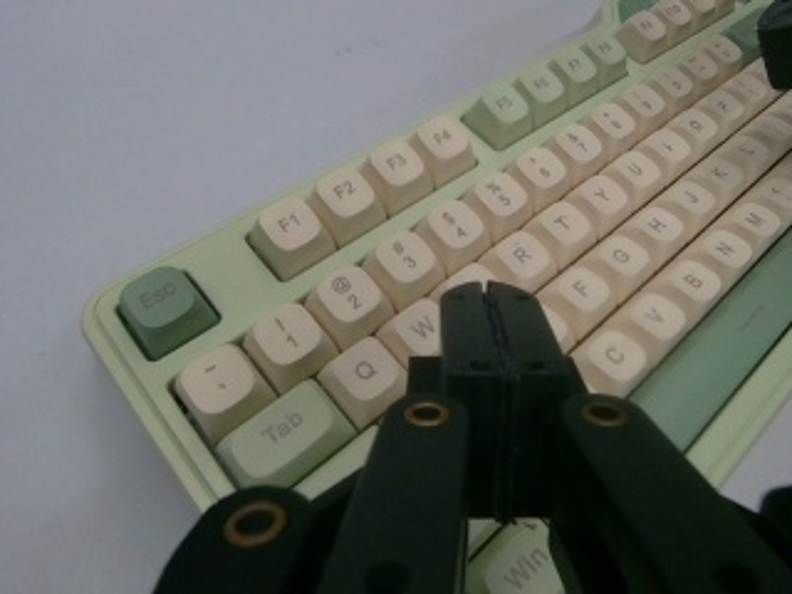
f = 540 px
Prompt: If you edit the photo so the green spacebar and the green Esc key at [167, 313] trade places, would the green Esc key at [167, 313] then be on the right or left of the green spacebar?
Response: right

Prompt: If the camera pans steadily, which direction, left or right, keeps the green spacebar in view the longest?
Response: right

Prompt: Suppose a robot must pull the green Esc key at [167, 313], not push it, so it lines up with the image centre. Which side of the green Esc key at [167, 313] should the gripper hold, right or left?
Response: right

